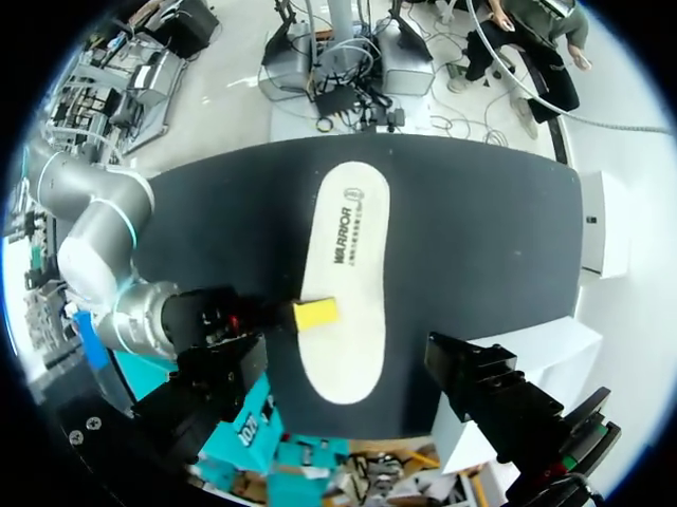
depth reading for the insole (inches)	8.0
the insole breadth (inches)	2.9
